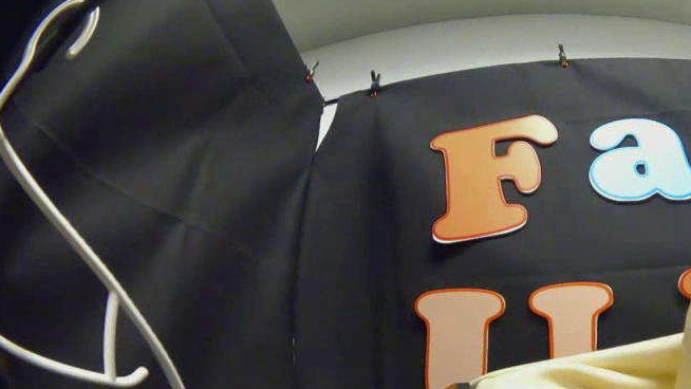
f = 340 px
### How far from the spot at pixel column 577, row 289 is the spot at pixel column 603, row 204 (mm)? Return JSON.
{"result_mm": 187}

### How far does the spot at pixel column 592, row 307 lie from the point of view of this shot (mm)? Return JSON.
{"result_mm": 371}

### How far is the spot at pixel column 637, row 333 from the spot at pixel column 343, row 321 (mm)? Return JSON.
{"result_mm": 518}

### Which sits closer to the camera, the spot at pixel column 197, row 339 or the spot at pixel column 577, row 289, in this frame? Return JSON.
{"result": "spot at pixel column 577, row 289"}

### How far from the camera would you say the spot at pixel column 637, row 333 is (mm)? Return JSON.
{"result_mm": 306}

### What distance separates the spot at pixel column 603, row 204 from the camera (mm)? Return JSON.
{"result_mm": 455}

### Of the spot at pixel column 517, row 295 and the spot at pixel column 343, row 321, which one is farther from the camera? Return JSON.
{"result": "spot at pixel column 343, row 321"}

